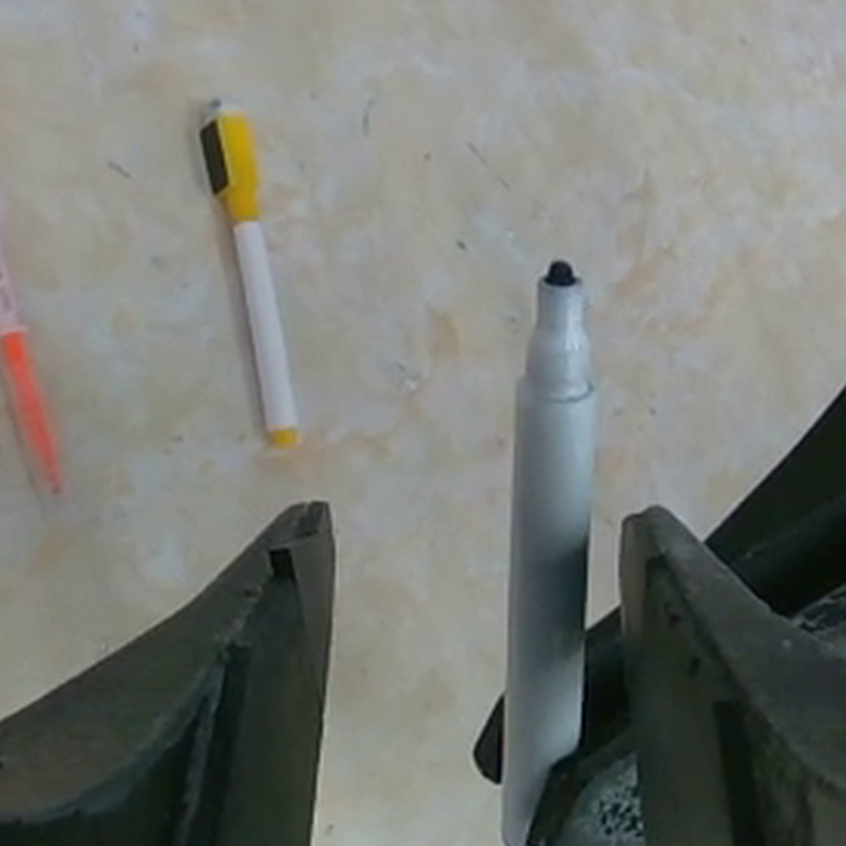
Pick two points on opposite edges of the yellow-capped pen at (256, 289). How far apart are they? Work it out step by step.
True size: about 11.4 cm
Endpoints: (219, 101), (288, 448)
Size in pixels = sqrt((288 - 219)^2 + (448 - 101)^2) = 354 px
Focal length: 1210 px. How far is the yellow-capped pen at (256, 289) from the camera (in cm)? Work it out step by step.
Depth = focal length * true size / size in pixels = 1210 * 11.4 / 354 = 39.0 cm
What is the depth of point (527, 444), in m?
0.136
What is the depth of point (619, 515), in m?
0.471
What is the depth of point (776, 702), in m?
0.085
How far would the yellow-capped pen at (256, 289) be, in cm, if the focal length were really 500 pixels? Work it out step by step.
Depth = focal length * true size / size in pixels = 500 * 11.4 / 354 = 16.1 cm
